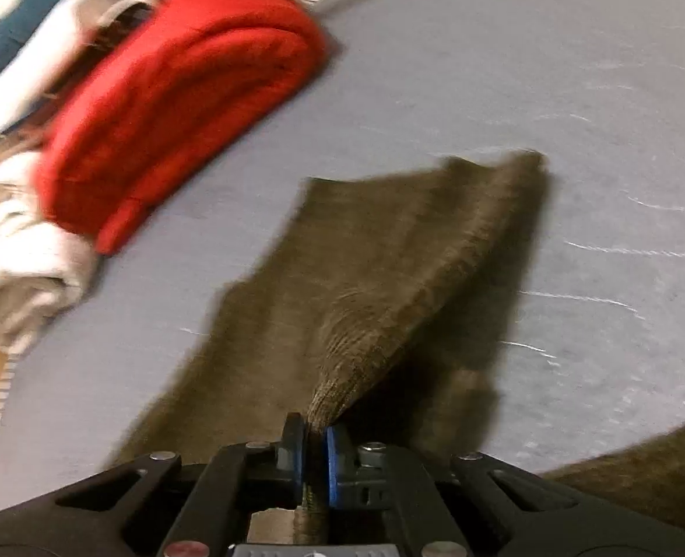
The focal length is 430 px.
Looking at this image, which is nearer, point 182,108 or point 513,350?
point 513,350

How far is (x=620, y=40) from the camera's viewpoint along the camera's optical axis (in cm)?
31.8

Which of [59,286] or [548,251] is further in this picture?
[59,286]

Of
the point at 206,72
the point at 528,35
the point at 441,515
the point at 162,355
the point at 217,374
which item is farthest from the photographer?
the point at 206,72

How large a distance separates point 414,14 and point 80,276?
0.793 meters

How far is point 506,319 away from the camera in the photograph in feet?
0.845

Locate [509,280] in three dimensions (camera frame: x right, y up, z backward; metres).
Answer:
(0.108, 0.001, -0.269)

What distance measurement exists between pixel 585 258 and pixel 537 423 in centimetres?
10.8

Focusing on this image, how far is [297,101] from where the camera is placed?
656 mm

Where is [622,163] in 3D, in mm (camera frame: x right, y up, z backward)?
(201, 87, -260)

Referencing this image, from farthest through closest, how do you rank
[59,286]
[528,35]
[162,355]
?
[59,286] > [162,355] > [528,35]

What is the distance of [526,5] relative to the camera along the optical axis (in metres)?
0.439

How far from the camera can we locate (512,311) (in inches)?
10.22

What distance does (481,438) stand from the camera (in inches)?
8.67

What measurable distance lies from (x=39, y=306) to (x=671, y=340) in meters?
1.125

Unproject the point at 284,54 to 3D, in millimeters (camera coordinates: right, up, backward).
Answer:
(-84, 350, -615)

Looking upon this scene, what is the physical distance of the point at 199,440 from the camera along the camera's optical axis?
0.269 metres

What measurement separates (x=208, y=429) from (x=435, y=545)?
24.9cm

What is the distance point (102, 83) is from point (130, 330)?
41.8 centimetres

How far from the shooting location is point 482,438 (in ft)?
0.724

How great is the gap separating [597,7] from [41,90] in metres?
0.904

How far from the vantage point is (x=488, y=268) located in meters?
0.265
